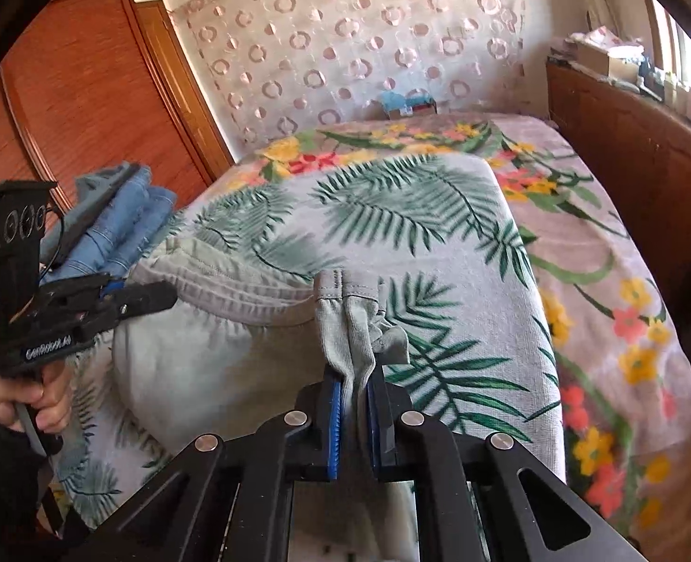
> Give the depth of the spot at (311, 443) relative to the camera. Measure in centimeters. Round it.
7 centimeters
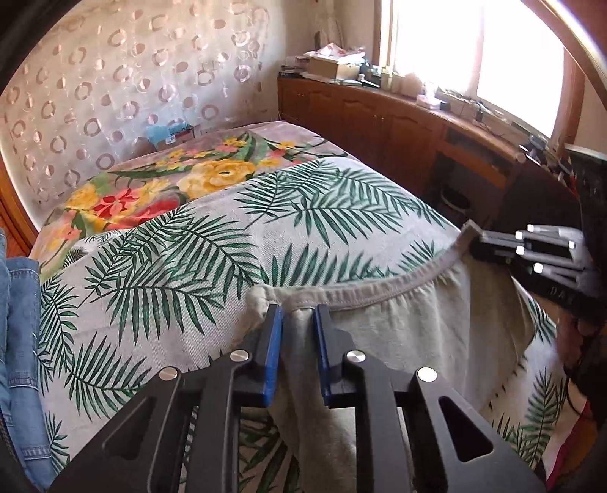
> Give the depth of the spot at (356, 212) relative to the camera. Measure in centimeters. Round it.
25 centimeters
